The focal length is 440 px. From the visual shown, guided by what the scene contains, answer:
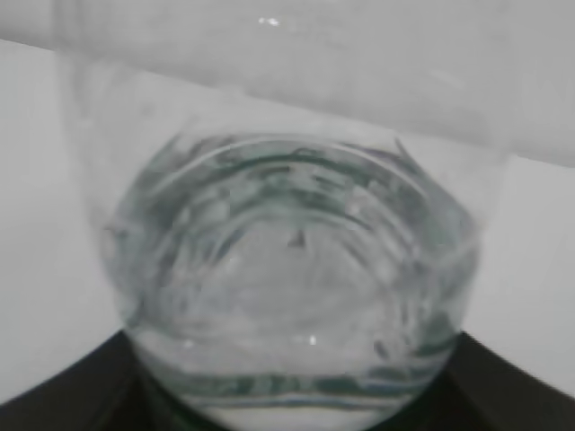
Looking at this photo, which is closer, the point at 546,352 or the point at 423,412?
the point at 423,412

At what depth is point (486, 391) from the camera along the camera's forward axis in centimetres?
6.8

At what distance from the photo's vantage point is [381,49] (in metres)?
0.362

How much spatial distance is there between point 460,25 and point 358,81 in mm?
90

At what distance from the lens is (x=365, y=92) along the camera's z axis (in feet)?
1.262

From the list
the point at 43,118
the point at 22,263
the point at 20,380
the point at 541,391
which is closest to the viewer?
the point at 541,391

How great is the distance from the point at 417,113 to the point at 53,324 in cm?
30.3

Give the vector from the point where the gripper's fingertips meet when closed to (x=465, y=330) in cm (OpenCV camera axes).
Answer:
(8.2, 3.5, 8.1)

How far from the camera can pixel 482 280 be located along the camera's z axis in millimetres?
229

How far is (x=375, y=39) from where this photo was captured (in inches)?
14.15

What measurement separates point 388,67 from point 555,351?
0.818 ft

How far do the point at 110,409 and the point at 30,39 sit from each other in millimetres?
633

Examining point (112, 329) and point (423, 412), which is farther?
point (112, 329)

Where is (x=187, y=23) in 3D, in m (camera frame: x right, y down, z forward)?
(-0.097, -0.167, 0.422)

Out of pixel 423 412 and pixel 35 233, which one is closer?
pixel 423 412

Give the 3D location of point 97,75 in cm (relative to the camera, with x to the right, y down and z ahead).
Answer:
(-16.7, -10.7, 38.6)

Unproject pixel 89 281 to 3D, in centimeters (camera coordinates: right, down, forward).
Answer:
(-10.1, 4.1, 22.3)

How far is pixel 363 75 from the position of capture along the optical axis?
38.0cm

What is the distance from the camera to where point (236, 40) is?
0.411 m

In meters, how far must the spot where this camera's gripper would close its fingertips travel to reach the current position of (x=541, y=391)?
0.067

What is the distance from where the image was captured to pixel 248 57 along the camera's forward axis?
413 mm

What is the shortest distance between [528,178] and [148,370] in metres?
0.307

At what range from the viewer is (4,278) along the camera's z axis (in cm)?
22.3

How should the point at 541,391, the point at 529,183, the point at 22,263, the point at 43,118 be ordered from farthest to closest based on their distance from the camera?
1. the point at 43,118
2. the point at 529,183
3. the point at 22,263
4. the point at 541,391

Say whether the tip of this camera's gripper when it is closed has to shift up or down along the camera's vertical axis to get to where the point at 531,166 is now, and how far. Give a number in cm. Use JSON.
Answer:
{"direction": "up", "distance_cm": 5.0}

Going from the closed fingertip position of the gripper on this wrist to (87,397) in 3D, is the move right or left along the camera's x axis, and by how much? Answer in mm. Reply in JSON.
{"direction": "left", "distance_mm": 29}

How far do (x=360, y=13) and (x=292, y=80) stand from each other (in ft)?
0.275
